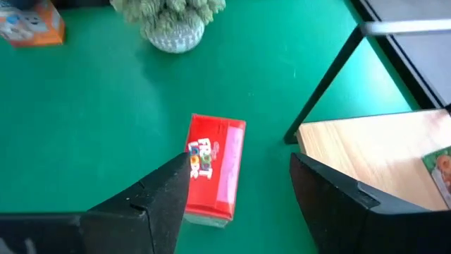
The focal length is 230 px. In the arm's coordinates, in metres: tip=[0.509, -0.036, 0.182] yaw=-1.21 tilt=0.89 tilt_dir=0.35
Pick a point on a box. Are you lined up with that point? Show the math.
Box: pixel (206, 195)
Spot straight below the gripper: (231, 221)
Error right in the image: about -0.021 m
Error up in the image: about -0.005 m (measured parallel to the ground, though from here the point appears above the landing spot)
Image right, in the arm's axes = (cos(yaw), sin(yaw)) = (cos(-1.21), sin(-1.21)) = (0.353, -0.936)
Image up, in the arm's axes = (-sin(yaw), cos(yaw)) = (0.936, 0.353)
Move = error right * image right + error up * image up = -0.021 * (0.353, -0.936) + (-0.005) * (0.936, 0.353) = (-0.012, 0.018) m
Target = tip + move = (0.509, -0.036) + (-0.012, 0.018) = (0.497, -0.018) m
Distance to move = sqrt((-0.012)^2 + 0.018^2) = 0.022 m
Lined up (within 0.02 m)? 0.022 >= 0.02, so no
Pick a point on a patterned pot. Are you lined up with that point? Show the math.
Patterned pot: pixel (177, 41)
Spot straight below the gripper: (231, 221)
Error right in the image: about -0.076 m
Error up in the image: about 0.227 m
Image right, in the arm's axes = (cos(yaw), sin(yaw)) = (cos(-1.21), sin(-1.21)) = (0.353, -0.936)
Image up, in the arm's axes = (-sin(yaw), cos(yaw)) = (0.936, 0.353)
Move = error right * image right + error up * image up = -0.076 * (0.353, -0.936) + 0.227 * (0.936, 0.353) = (0.186, 0.151) m
Target = tip + move = (0.509, -0.036) + (0.186, 0.151) = (0.695, 0.115) m
Distance to move = sqrt(0.186^2 + 0.151^2) = 0.240 m
Lined up (within 0.02 m)? 0.240 >= 0.02, so no
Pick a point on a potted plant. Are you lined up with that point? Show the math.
Potted plant: pixel (173, 20)
Spot straight below the gripper: (231, 221)
Error right in the image: about -0.072 m
Error up in the image: about 0.213 m
Image right, in the arm's axes = (cos(yaw), sin(yaw)) = (cos(-1.21), sin(-1.21)) = (0.353, -0.936)
Image up, in the arm's axes = (-sin(yaw), cos(yaw)) = (0.936, 0.353)
Move = error right * image right + error up * image up = -0.072 * (0.353, -0.936) + 0.213 * (0.936, 0.353) = (0.174, 0.143) m
Target = tip + move = (0.509, -0.036) + (0.174, 0.143) = (0.683, 0.107) m
Distance to move = sqrt(0.174^2 + 0.143^2) = 0.225 m
Lined up (within 0.02 m)? 0.225 >= 0.02, so no
